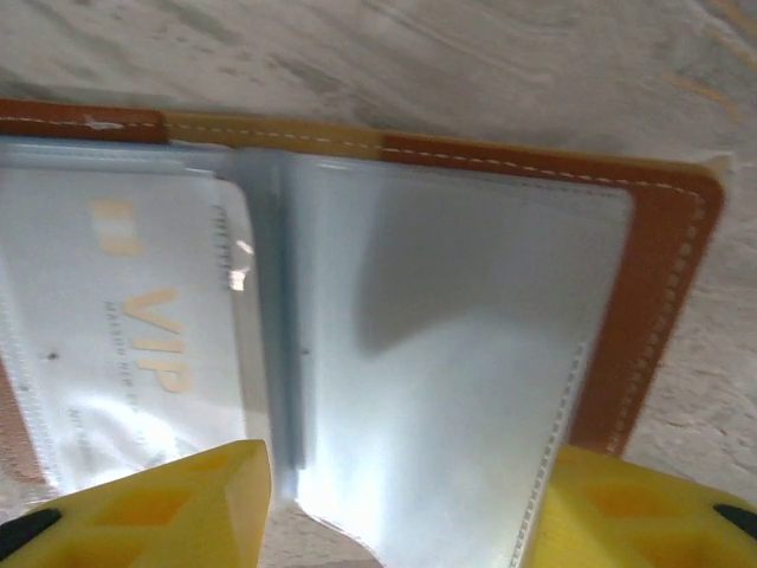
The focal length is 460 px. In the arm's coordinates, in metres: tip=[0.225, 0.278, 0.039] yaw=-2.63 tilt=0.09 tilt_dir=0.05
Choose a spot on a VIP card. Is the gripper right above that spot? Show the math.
VIP card: at (130, 333)
Where the gripper would land: (386, 440)
Gap right in the picture ≈ -0.056 m
Gap up in the picture ≈ 0.021 m
Picture right, in the arm's axes = (cos(yaw), sin(yaw)) = (cos(-2.63), sin(-2.63)) = (-0.872, -0.490)
Picture up, in the arm's axes = (-sin(yaw), cos(yaw)) = (0.490, -0.872)
Move = gap right × picture right + gap up × picture up = -0.056 × (-0.872, -0.490) + 0.021 × (0.490, -0.872) = (0.059, 0.009) m
Target = tip + move = (0.225, 0.278) + (0.059, 0.009) = (0.284, 0.287) m
Length of the move = √(0.059² + 0.009²) = 0.060 m
Lined up (within 0.02 m)? 0.060 ≥ 0.02, so no
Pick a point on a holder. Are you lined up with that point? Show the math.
Holder: at (662, 296)
Where the gripper would land: (386, 440)
Gap right in the picture ≈ 0.060 m
Gap up in the picture ≈ 0.026 m
Picture right, in the arm's axes = (cos(yaw), sin(yaw)) = (cos(-2.63), sin(-2.63)) = (-0.872, -0.490)
Picture up, in the arm's axes = (-sin(yaw), cos(yaw)) = (0.490, -0.872)
Move = gap right × picture right + gap up × picture up = 0.060 × (-0.872, -0.490) + 0.026 × (0.490, -0.872) = (-0.040, -0.052) m
Target = tip + move = (0.225, 0.278) + (-0.040, -0.052) = (0.185, 0.226) m
Length of the move = √((-0.040)² + (-0.052)²) = 0.066 m
Lined up (within 0.02 m)? 0.066 ≥ 0.02, so no
